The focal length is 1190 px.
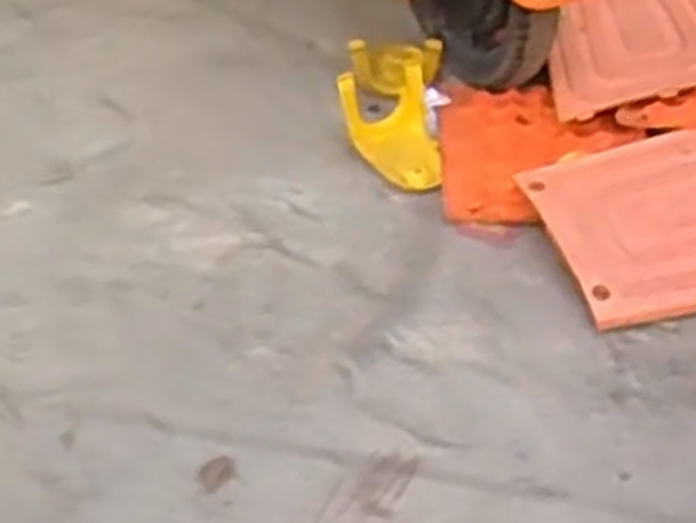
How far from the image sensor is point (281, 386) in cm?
116.8

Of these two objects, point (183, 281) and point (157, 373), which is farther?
point (183, 281)

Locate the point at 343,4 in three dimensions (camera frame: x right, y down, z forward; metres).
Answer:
(-0.005, -0.400, 1.880)

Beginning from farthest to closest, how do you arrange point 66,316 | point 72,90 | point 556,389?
1. point 72,90
2. point 66,316
3. point 556,389

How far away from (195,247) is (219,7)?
626 mm

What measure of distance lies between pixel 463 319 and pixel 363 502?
0.271 metres

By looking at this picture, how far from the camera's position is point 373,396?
1150 mm

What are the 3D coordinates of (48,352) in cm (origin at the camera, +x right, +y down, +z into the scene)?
(-29.4, 9.0, 121.9)

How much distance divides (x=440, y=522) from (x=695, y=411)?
0.980ft

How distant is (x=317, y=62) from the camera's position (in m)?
1.754

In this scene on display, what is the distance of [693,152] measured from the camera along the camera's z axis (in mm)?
1340

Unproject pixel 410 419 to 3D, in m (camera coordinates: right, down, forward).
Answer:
(0.059, 0.149, 1.124)

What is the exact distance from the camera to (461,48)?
162.4 cm

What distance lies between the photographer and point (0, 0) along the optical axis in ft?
6.093

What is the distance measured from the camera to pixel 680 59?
1517 millimetres

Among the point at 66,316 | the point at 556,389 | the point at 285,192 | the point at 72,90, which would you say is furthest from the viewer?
the point at 72,90

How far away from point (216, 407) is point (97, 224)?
36.0cm

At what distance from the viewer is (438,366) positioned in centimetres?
118.4

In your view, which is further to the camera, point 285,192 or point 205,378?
point 285,192

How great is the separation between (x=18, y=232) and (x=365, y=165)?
41.4cm

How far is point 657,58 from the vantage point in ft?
5.012

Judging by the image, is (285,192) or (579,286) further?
(285,192)

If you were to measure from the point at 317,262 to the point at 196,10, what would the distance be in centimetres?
68.3
